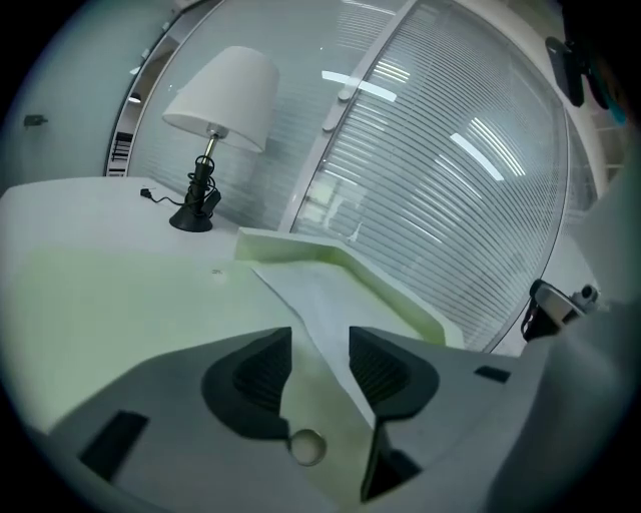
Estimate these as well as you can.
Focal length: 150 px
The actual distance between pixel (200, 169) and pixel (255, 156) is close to 16.6 centimetres.
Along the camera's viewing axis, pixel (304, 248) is 23.2 centimetres out.
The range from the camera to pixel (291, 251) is 21.6 centimetres.
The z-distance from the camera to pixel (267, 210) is 34.8 centimetres.
